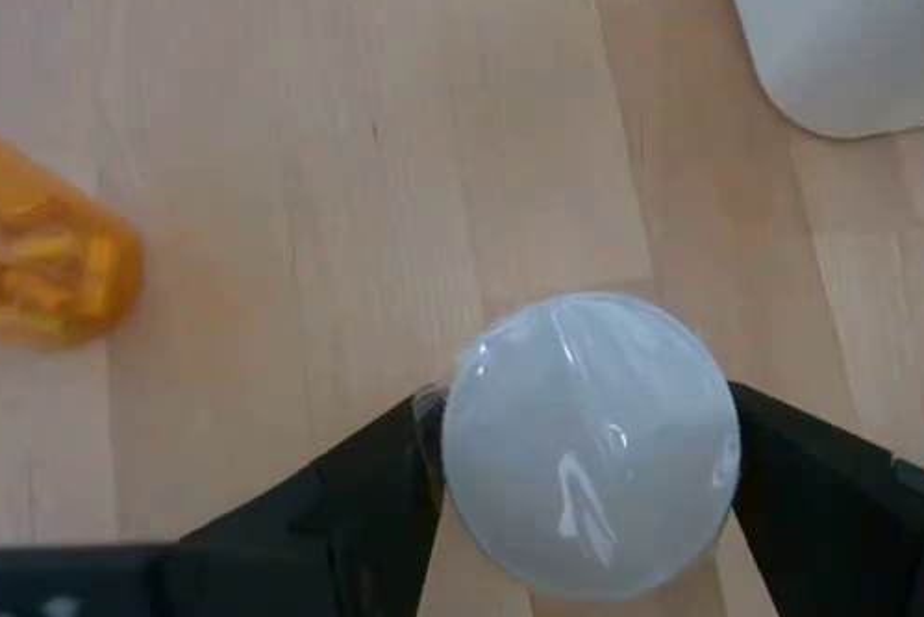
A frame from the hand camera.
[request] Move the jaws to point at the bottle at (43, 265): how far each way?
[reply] 12.0 cm to the left, then 1.8 cm up.
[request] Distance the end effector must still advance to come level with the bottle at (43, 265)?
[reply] 3.2 cm.
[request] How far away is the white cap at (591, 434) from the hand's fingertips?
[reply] 2.0 cm.
